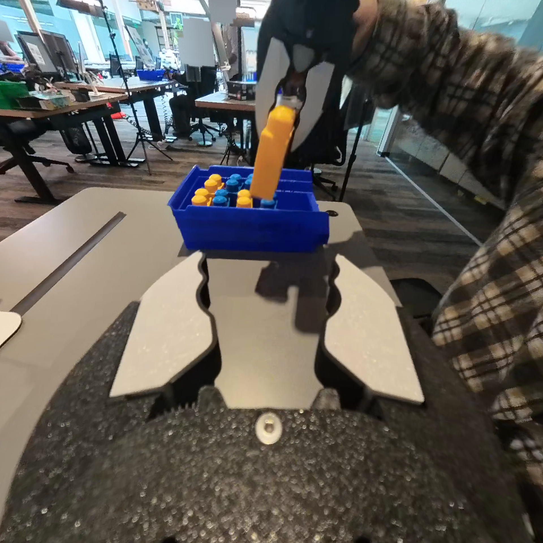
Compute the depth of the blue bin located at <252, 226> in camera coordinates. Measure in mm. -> 420
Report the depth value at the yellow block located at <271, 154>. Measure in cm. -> 26.0
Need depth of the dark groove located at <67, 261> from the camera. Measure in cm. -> 41.9
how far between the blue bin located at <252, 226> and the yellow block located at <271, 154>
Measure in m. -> 0.171
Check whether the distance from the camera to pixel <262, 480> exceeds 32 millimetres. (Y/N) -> Y.
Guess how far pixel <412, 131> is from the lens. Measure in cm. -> 329.3
